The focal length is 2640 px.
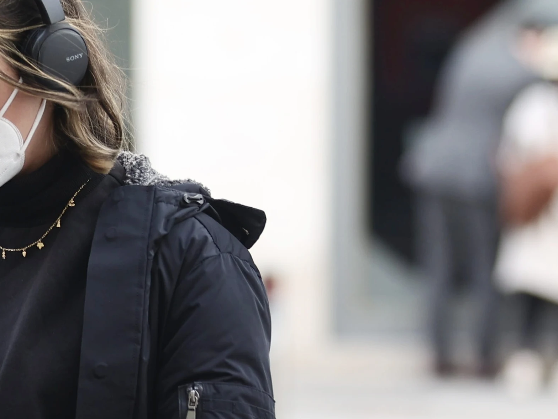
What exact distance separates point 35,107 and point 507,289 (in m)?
13.0

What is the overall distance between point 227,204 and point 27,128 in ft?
1.00

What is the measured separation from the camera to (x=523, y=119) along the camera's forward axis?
52.8 feet

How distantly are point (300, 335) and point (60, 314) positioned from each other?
1519 cm

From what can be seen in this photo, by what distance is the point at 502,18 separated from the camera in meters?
18.9

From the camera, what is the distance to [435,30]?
1895 cm

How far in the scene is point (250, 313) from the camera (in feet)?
11.6

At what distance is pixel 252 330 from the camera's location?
11.5 feet

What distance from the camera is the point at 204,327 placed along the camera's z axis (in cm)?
345

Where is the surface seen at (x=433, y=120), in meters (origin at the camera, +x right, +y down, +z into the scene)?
(1.10, -0.63, 18.88)

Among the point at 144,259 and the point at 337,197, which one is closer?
the point at 144,259

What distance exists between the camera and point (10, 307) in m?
3.59

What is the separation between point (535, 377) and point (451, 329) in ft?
3.07

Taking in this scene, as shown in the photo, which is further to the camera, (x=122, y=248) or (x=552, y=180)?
(x=552, y=180)

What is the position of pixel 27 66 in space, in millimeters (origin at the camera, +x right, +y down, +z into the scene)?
(-339, -192, 3567)

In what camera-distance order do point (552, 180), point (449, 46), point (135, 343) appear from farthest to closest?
point (449, 46) → point (552, 180) → point (135, 343)

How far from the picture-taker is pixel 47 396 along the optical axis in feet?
11.4

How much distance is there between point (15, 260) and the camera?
3657 millimetres

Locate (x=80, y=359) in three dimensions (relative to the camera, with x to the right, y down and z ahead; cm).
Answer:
(-26, 20, 343)

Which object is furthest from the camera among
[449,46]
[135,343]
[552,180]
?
[449,46]

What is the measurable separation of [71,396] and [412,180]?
49.2ft

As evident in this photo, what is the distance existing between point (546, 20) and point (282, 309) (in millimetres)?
6789
